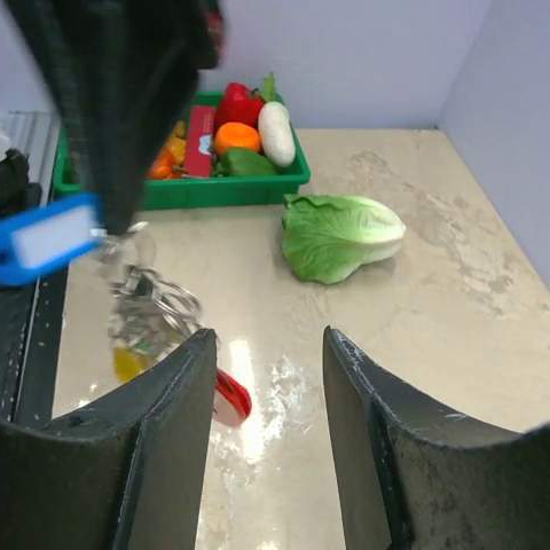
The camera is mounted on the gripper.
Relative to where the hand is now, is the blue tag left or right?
Left

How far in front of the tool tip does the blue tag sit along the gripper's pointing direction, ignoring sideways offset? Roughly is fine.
1 inch

